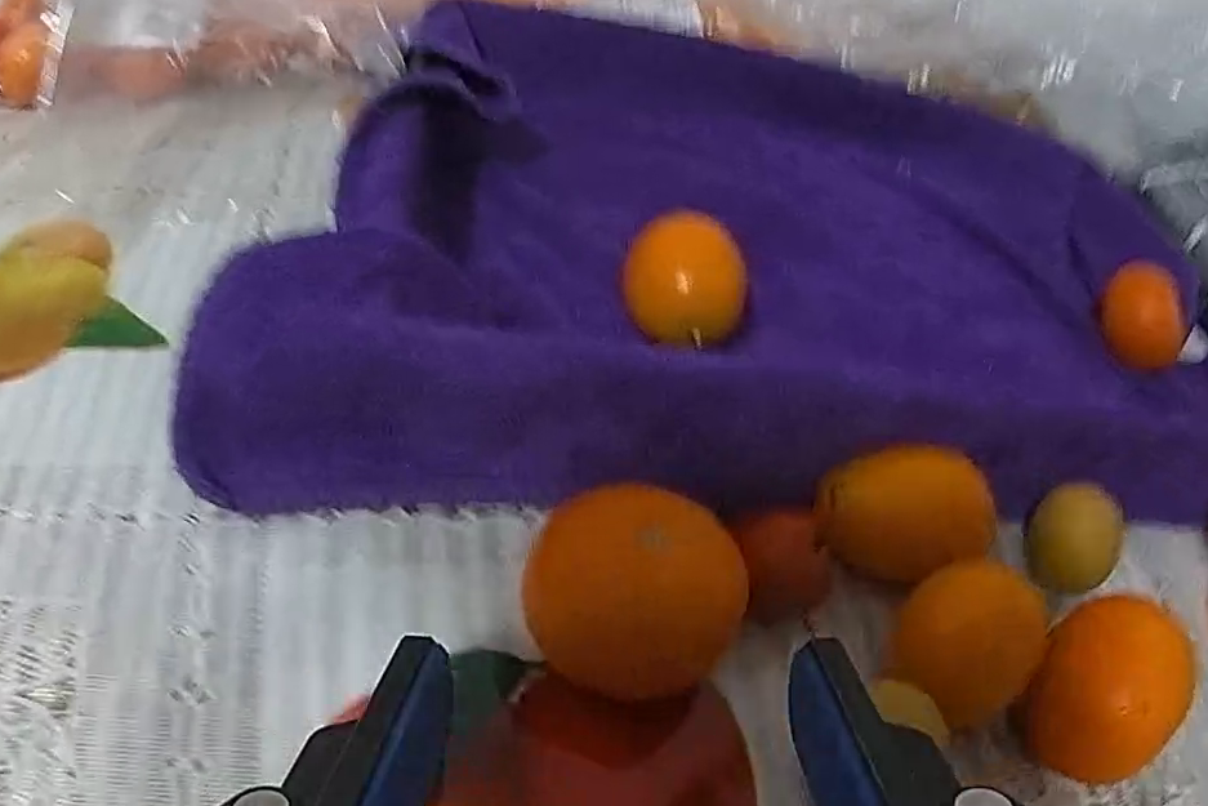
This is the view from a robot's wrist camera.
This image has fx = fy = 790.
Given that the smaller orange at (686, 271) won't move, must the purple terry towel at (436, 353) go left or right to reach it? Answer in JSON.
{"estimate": "right"}
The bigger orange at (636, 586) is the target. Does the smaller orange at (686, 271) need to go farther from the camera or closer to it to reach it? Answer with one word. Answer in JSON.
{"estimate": "closer"}
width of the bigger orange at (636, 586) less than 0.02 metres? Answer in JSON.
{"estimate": false}
